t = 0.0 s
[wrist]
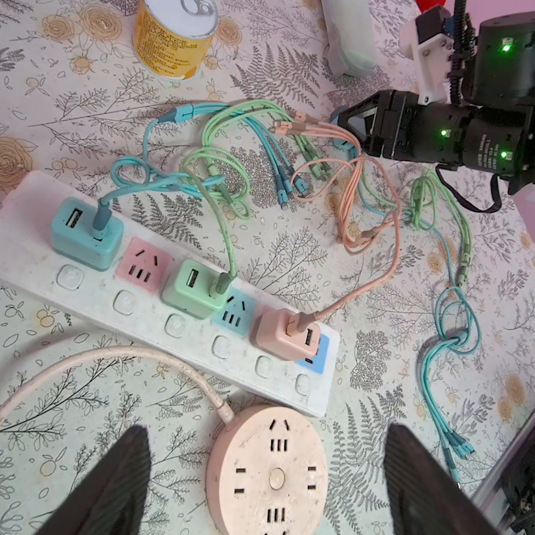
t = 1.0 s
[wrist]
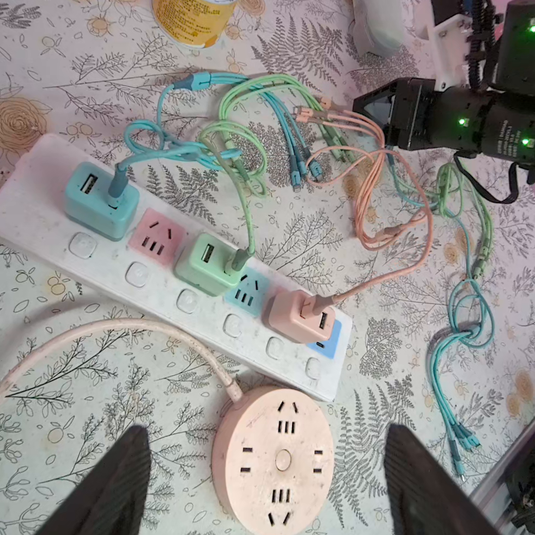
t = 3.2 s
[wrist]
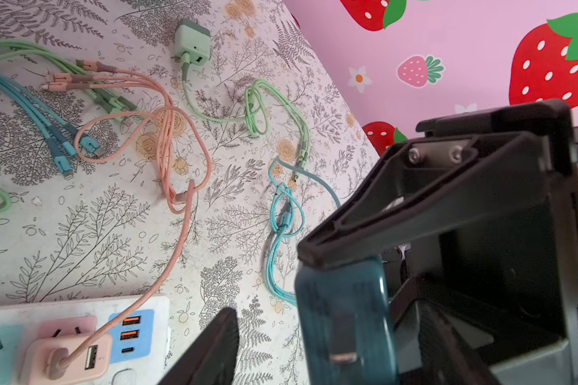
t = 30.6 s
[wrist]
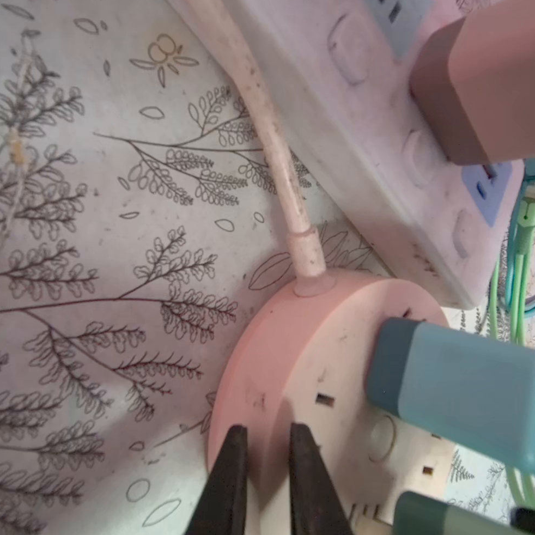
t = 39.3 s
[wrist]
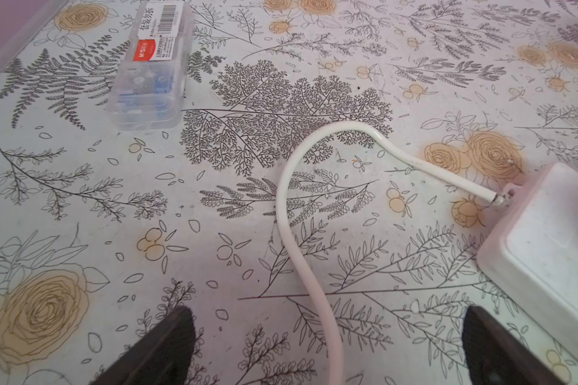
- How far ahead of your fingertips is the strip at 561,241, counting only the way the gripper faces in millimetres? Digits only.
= 53
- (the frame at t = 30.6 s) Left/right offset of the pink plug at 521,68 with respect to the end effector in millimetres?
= 67 right
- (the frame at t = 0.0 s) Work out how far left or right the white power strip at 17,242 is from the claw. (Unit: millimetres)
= 173 left
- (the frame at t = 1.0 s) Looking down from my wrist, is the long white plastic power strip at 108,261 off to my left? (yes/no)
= yes
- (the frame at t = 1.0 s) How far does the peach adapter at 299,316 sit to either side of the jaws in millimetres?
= 25 right
